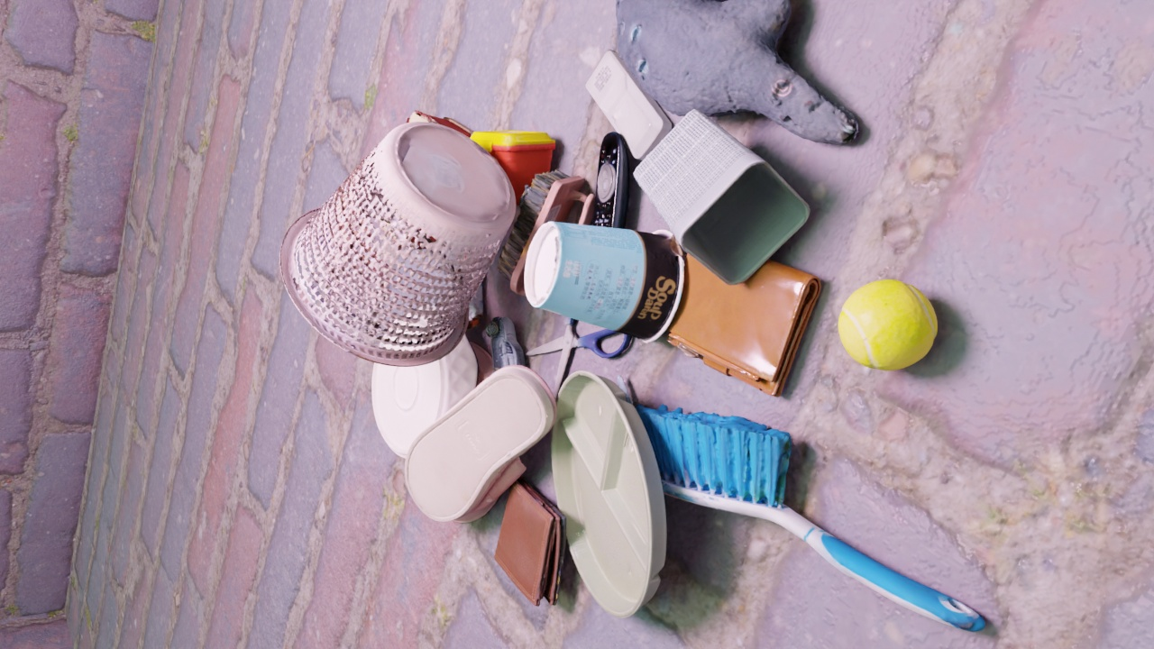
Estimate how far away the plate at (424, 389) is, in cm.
103.8
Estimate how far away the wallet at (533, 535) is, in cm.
89.8
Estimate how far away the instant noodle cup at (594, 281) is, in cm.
76.1
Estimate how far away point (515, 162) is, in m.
0.895
